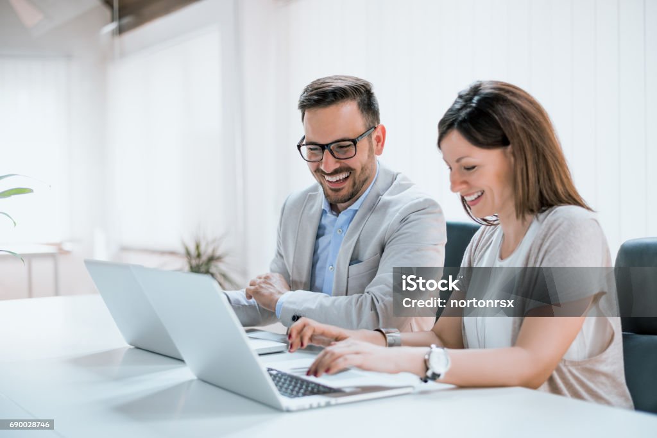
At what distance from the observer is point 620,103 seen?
113 inches

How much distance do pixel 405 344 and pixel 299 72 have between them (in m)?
3.51

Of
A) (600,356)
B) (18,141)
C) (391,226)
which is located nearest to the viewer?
(600,356)

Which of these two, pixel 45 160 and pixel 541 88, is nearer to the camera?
pixel 541 88

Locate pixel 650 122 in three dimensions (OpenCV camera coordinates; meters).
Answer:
(1.34, -0.40, 2.76)

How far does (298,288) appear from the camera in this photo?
2365 millimetres

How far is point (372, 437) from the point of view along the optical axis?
992 mm

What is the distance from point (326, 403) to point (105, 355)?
2.56 feet

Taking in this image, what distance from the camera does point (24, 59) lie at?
464cm

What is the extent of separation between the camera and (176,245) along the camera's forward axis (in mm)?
5449

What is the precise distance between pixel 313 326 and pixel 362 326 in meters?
0.51

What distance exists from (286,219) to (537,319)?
4.26 feet

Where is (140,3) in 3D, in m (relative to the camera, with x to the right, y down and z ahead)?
(-1.51, -1.73, 5.33)

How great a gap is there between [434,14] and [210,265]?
8.14 feet

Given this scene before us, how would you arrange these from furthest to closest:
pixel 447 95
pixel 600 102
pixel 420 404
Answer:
1. pixel 447 95
2. pixel 600 102
3. pixel 420 404

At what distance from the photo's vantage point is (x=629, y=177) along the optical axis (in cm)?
286

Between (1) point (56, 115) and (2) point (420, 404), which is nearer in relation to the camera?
(2) point (420, 404)

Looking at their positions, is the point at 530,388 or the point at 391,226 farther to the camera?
the point at 391,226

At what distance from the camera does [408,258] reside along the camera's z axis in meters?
2.05

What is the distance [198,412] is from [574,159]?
2438 mm

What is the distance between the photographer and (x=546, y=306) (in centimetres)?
134

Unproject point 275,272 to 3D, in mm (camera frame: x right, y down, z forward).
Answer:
(-200, 201, 2508)

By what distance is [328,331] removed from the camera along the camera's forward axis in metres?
1.50
